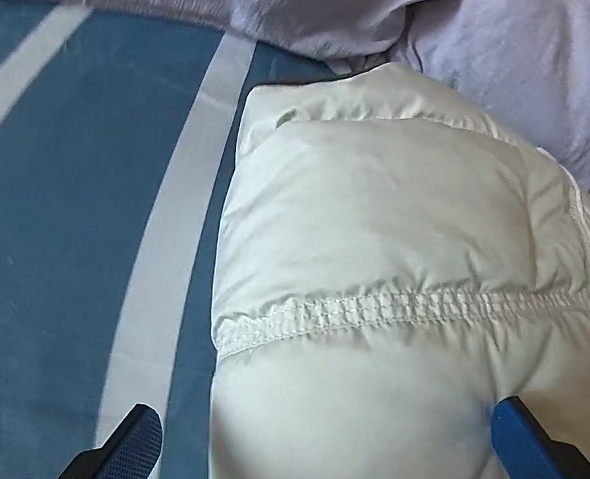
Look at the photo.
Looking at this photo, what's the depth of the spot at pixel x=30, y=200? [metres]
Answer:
0.170 metres
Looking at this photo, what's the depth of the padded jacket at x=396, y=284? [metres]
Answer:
0.110 metres
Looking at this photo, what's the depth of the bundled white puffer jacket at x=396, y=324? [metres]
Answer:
0.105 metres
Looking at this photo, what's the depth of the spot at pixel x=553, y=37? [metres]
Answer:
0.280 metres
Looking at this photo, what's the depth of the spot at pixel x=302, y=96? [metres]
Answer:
0.178 metres
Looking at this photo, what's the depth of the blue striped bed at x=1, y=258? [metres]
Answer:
0.151 metres
